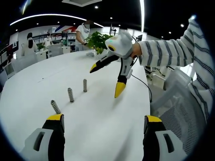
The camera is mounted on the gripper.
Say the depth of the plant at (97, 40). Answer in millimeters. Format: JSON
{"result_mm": 644}
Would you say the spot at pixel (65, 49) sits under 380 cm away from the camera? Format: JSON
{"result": true}
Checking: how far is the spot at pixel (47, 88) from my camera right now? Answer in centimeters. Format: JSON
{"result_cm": 26}
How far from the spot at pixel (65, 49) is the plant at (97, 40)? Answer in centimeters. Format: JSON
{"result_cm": 277}
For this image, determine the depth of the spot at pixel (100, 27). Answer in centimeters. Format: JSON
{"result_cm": 446}
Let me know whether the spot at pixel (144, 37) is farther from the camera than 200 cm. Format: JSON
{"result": true}
